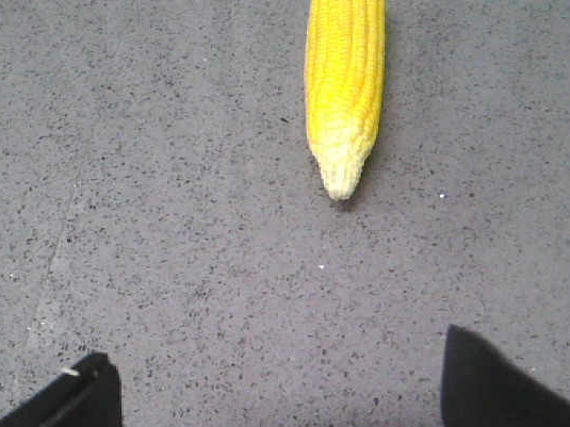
(1) What's the approach-axis offset to the corn at (345, 34) from the fingertips?
Solution: 252 mm
(2) Tell me whether the hand should shift up or down, as the wrist camera sees it, to point at the corn at (345, 34).
Solution: up
(3) The corn at (345, 34) is on the left or the right of the end effector?
Solution: right
